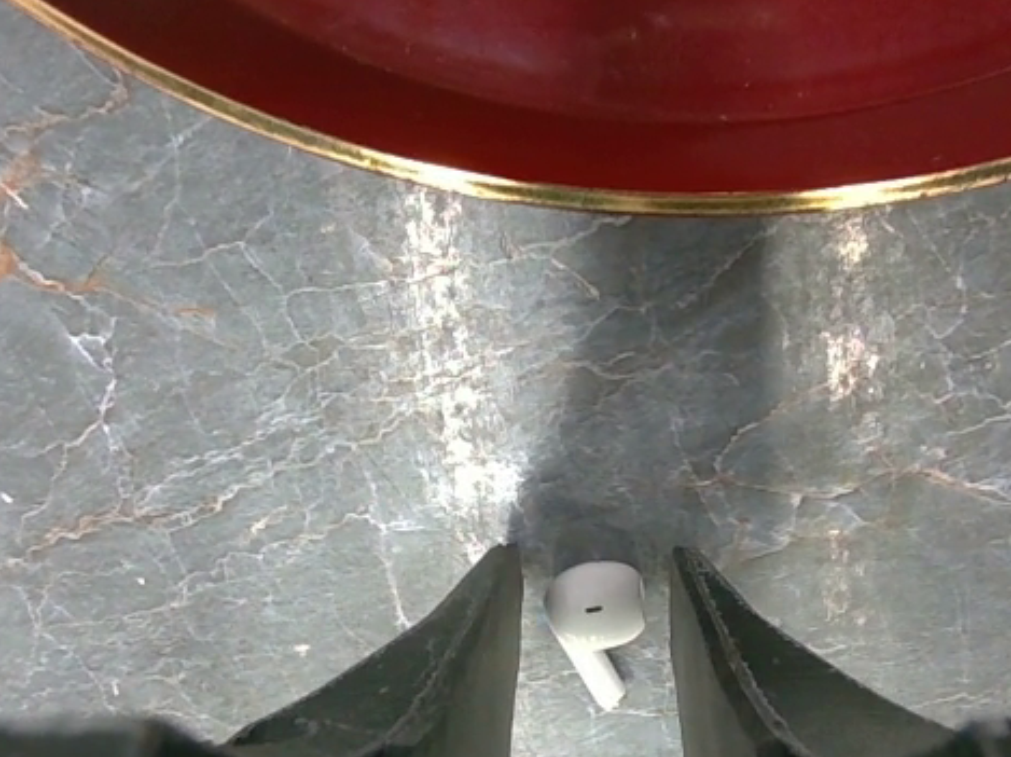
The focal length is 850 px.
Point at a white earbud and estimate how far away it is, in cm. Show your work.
Location: (593, 602)
Opposite edges: (557, 635), (639, 635)
Size in the image = 639 - 557 = 82 px
True size ~ 1.5 cm
Depth = focal length * true size / size in the image = 850 * 1.5 / 82 = 15.5 cm
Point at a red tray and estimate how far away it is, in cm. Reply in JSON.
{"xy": [645, 70], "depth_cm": 12.0}
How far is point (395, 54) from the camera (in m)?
0.122
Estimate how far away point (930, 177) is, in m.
0.099
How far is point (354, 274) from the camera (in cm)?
13.8
